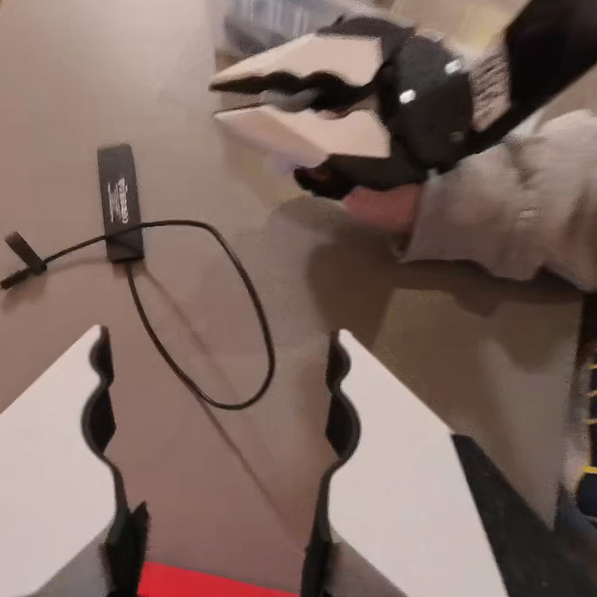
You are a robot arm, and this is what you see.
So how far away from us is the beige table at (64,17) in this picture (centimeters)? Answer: approximately 45.4cm
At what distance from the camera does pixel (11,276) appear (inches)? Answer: approximately 14.2in
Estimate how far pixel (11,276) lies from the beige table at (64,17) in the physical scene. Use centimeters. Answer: approximately 26.8cm
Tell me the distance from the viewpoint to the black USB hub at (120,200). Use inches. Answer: approximately 15.6in
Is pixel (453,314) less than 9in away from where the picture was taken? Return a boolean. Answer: false
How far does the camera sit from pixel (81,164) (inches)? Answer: approximately 16.2in
